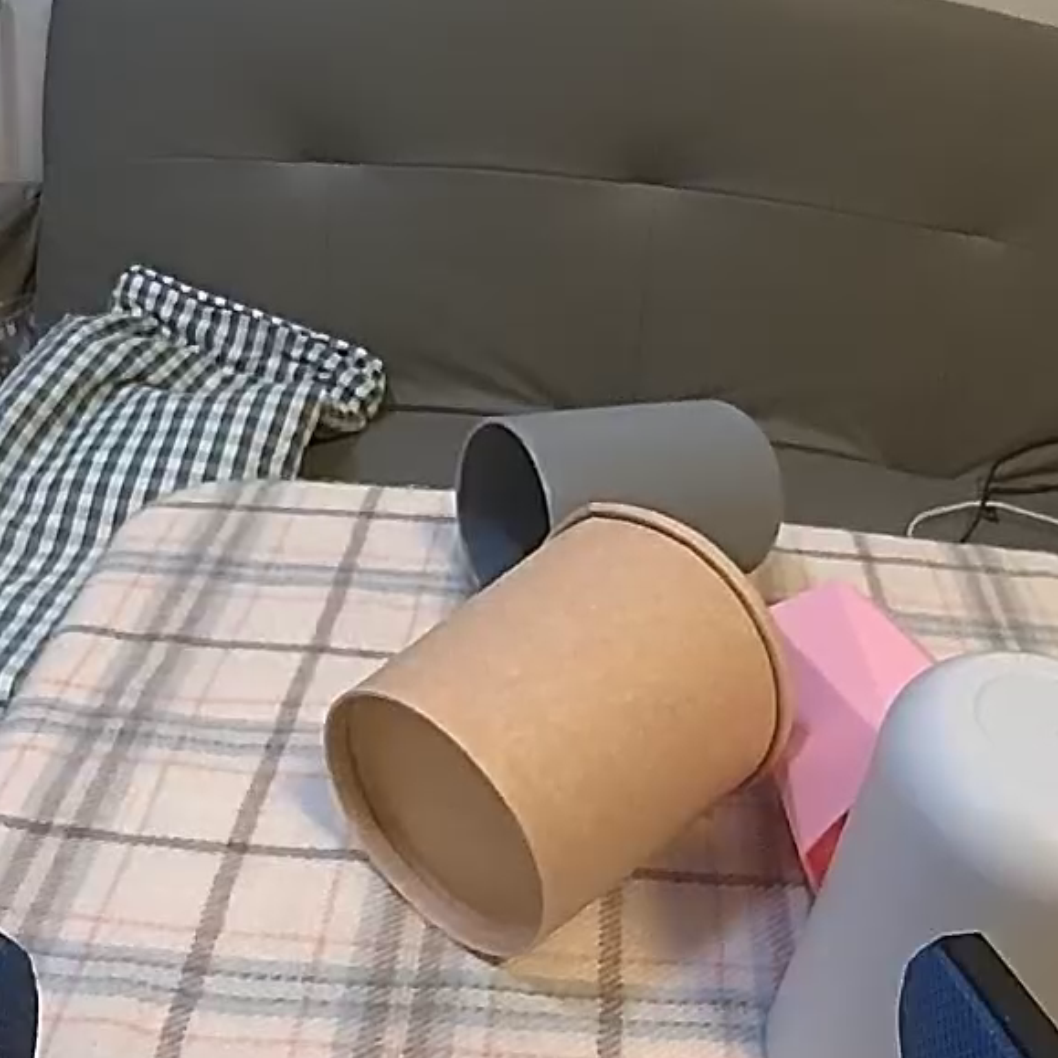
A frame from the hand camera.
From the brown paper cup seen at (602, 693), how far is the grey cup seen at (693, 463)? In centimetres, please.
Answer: Roughly 15.5 cm in a straight line.
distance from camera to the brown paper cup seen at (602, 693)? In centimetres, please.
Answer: I'd say 24.4 cm.
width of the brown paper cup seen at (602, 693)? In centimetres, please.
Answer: I'd estimate 7.3 cm.
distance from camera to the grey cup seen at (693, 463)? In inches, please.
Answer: 14.7 in.
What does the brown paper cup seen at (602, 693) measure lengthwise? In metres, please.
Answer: Approximately 0.118 m.
